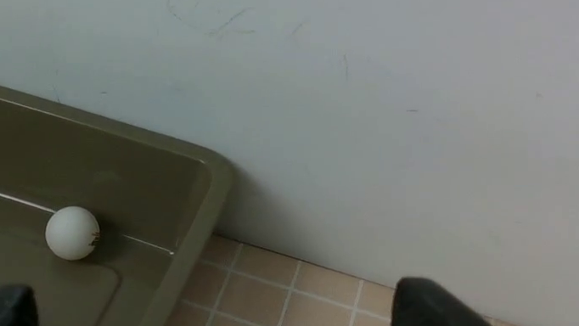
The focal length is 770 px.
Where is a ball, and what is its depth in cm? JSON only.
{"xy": [70, 224], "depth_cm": 56.7}
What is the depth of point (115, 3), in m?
0.507
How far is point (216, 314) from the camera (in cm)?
56.0
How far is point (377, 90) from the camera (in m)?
0.480
